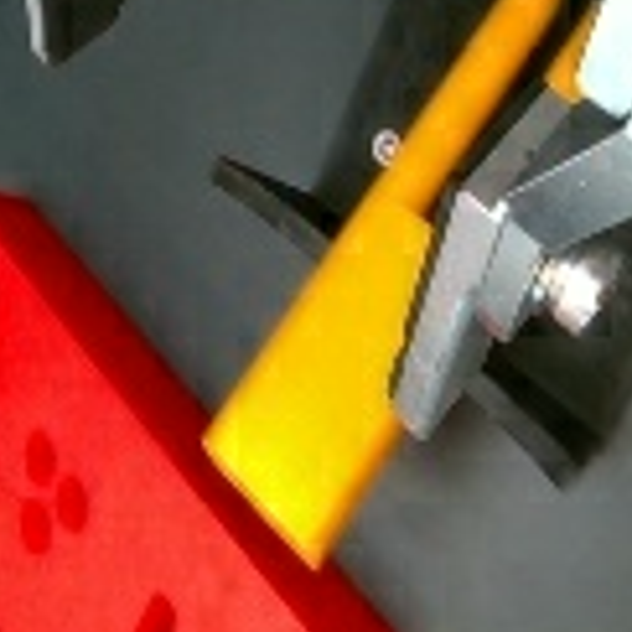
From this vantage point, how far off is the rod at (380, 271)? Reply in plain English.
It's about 9.0 inches away.
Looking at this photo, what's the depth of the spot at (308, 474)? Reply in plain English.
Estimated at 8.3 inches.
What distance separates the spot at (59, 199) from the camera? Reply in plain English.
It's 14.4 inches away.
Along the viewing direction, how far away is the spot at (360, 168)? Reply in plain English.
It's about 11.8 inches away.
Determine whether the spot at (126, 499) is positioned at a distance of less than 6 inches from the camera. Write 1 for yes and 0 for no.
0
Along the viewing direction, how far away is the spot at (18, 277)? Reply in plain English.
Around 12.2 inches.
